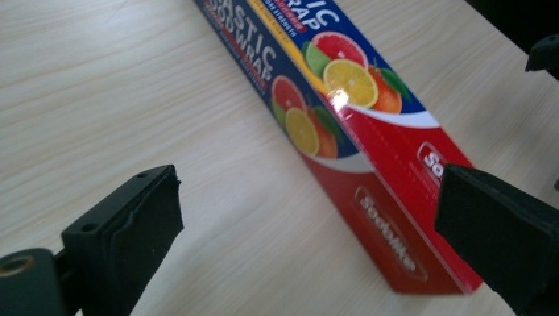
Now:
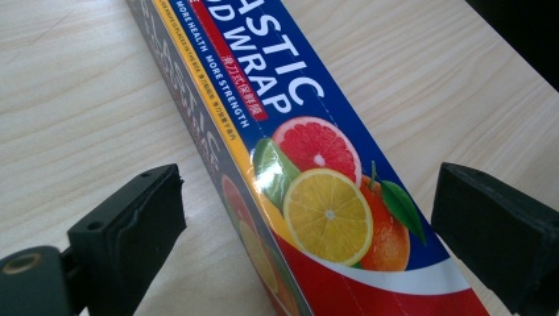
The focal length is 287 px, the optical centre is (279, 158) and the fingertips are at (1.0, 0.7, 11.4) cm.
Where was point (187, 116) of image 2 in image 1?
[240, 50]
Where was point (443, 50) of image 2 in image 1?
[418, 11]
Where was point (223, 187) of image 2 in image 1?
[272, 92]
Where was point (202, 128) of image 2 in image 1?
[258, 49]
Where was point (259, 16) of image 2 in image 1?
out of view
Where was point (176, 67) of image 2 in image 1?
[237, 10]
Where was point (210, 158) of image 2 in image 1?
[261, 74]
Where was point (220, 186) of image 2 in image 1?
[271, 91]
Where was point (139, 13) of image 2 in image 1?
out of view
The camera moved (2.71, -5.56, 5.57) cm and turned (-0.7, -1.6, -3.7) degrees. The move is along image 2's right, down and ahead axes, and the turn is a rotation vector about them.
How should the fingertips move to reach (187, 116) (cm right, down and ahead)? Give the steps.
In image 1: (240, 50)
Lens distortion: small
Without the rotation = (240, 50) rotated by (0.7, 1.6, 3.7) degrees = (255, 44)
Disparity in y = 44 - 116 = -72 px
Pixels from centre = 44 - 158 = -114 px
Depth = (focal length × move down - pixels from centre × move ahead) / disparity = (287 × (-5.56) - (-114) × 5.57) / (-72) = (-1595.72 - (-634.98)) / (-72) = -960.74 / (-72) = 13.3 cm
Right of the camera = (x - centre x) × depth / focal length = (187 - 279) × 13.3 / 287 = -4.3 cm
Down from the camera = (y - centre y) × depth / focal length = (116 - 158) × 13.3 / 287 = -1.9 cm
From the fingertips = (right, down, depth) - fingertips = (-4.3, -1.9, 13.3) - (1.0, 0.7, 11.4) = (-5.3, -2.6, 1.9) cm
Between the fingers? no
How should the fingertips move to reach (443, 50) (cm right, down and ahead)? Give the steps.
In image 1: (418, 11)
Lens distortion: small
Without the rotation = (418, 11) rotated by (0.7, 1.6, 3.7) degrees = (439, 14)
Disparity in y = 14 - 50 = -36 px
Pixels from centre = 14 - 158 = -144 px
Depth = (focal length × move down - pixels from centre × move ahead) / disparity = (287 × (-5.56) - (-144) × 5.57) / (-36) = (-1595.72 - (-802.08)) / (-36) = -793.64 / (-36) = 22.0 cm
Right of the camera = (x - centre x) × depth / focal length = (443 - 279) × 22.0 / 287 = 12.6 cm
Down from the camera = (y - centre y) × depth / focal length = (50 - 158) × 22.0 / 287 = -8.3 cm
From the fingertips = (right, down, depth) - fingertips = (12.6, -8.3, 22.0) - (1.0, 0.7, 11.4) = (11.6, -9.0, 10.6) cm
Between the fingers? no
